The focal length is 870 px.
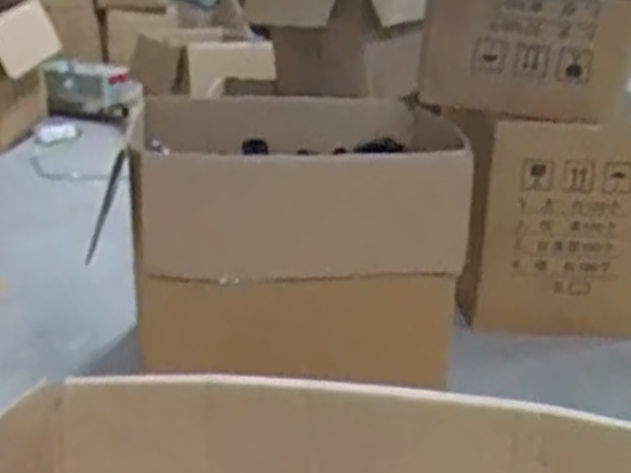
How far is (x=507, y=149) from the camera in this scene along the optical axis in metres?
1.751

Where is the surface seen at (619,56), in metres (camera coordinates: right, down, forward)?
(0.571, -0.338, 1.646)

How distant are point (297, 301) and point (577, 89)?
0.692 metres

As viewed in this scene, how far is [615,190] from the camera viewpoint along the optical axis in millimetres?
1757

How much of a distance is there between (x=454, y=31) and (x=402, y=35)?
49.2 centimetres

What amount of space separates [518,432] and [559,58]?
1.129m

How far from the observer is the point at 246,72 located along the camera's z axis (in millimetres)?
2668

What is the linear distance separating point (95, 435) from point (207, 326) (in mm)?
804

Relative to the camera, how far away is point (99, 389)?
27.29 inches

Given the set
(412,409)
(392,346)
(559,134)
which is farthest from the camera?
(559,134)

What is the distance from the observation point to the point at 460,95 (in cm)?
173.2

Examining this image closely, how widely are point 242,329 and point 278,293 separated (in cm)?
9.4

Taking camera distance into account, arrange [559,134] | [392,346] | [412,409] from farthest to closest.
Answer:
[559,134] → [392,346] → [412,409]

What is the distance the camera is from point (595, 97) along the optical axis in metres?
1.686

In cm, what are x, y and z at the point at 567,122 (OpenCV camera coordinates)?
(49.2, -22.3, 170.8)

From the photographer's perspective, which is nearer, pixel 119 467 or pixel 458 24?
pixel 119 467

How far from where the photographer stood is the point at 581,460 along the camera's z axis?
2.269 feet

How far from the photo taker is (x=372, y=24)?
2.153 m

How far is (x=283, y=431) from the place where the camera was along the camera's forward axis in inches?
28.40

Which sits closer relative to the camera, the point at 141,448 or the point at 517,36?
the point at 141,448

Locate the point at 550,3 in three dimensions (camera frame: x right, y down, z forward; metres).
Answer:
(0.437, -0.433, 1.626)

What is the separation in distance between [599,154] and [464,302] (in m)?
0.420

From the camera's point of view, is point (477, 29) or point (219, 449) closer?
point (219, 449)
